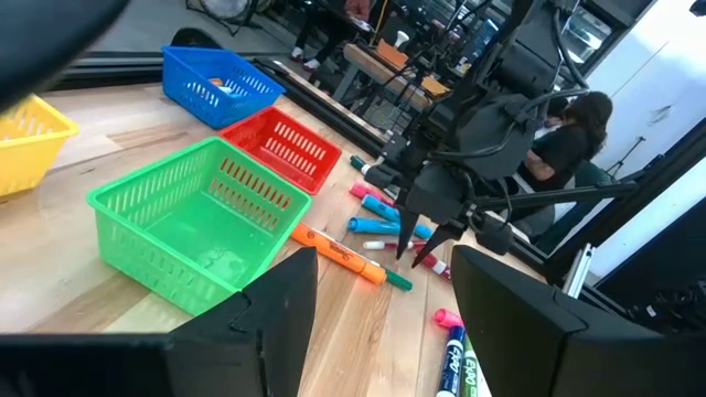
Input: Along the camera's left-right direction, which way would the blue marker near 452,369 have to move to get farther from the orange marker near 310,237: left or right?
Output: right
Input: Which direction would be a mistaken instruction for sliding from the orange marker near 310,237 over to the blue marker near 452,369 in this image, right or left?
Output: left
